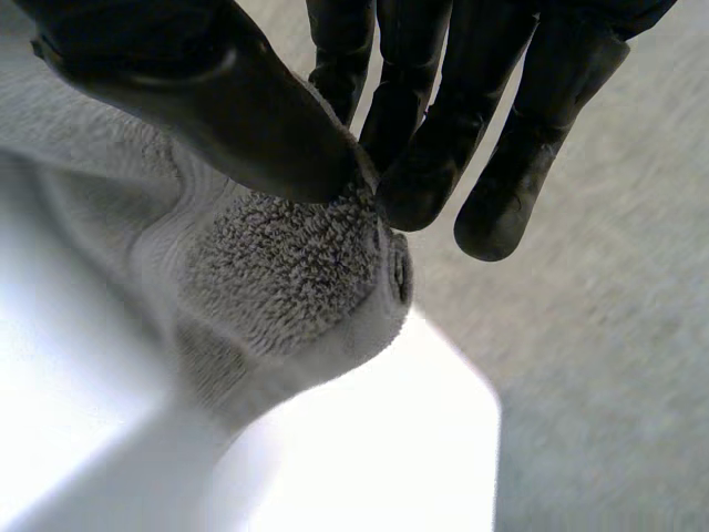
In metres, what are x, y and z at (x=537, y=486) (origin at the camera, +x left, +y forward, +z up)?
(-0.334, 0.771, -0.399)

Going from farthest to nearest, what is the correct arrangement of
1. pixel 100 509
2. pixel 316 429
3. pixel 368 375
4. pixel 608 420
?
pixel 608 420
pixel 368 375
pixel 316 429
pixel 100 509

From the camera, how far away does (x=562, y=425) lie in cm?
72.7

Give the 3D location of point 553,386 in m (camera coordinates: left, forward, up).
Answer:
(-0.335, 0.717, -0.205)

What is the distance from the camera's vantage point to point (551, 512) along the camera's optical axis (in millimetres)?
776

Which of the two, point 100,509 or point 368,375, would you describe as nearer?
point 100,509

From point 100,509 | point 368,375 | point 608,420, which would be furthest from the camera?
point 608,420

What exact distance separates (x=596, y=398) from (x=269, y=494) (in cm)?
58.7

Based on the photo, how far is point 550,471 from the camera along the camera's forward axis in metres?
0.76

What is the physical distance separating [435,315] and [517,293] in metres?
0.14

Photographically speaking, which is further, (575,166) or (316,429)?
(575,166)

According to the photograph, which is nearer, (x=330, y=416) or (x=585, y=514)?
(x=330, y=416)

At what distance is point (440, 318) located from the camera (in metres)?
0.76

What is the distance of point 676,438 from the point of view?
670 millimetres

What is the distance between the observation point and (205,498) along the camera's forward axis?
302mm

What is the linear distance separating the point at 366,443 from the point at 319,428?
0.197ft

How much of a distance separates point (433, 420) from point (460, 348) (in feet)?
0.73

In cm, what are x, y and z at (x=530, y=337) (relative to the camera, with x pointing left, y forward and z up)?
(-29.3, 71.0, -12.3)

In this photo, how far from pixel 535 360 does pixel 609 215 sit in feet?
0.84

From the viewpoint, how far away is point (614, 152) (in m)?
0.60

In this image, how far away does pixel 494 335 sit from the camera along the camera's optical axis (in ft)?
2.40

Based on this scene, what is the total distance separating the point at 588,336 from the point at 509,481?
31.6 cm

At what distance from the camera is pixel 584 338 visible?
681mm
